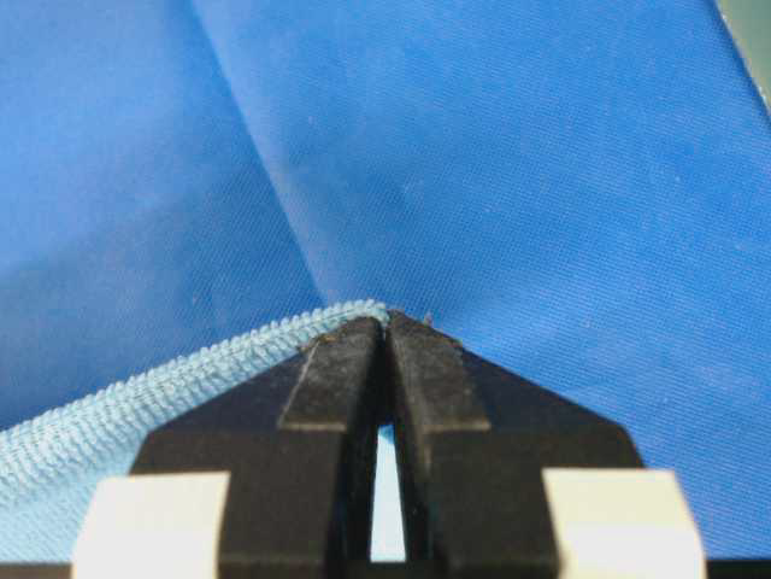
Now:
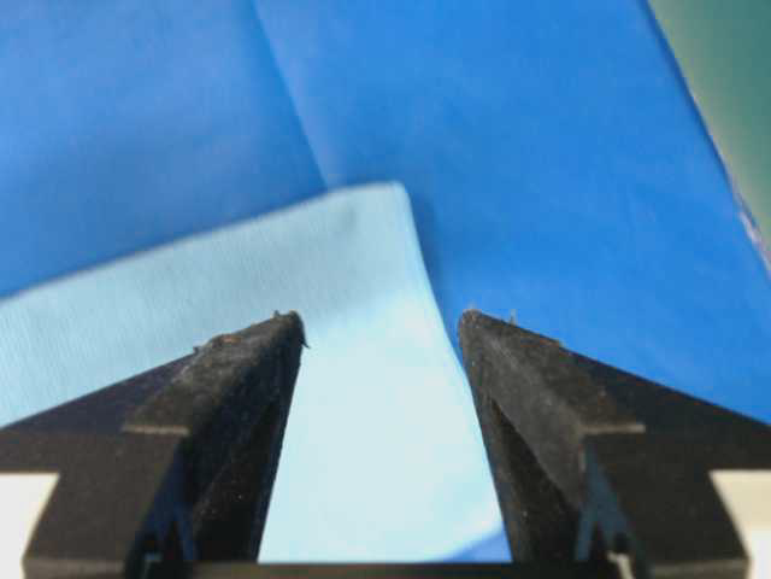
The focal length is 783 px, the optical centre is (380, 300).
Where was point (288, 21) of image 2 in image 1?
out of view
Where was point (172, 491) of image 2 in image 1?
on the gripper
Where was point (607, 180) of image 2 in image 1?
[580, 128]
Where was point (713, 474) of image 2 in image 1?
on the gripper
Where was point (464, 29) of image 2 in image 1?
out of view
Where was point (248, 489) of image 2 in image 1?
on the gripper
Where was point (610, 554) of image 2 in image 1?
on the gripper
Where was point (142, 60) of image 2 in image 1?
out of view
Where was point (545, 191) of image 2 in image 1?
[501, 148]
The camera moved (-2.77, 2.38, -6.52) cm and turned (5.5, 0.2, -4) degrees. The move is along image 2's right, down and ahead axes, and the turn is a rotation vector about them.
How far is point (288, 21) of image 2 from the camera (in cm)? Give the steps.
Same point in image 1: out of view, so can't triangulate
Estimated depth ≈ 35.3 cm
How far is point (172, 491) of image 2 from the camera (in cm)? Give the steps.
Same point in image 1: it moves with the camera, so can't triangulate
Estimated depth ≈ 7.9 cm
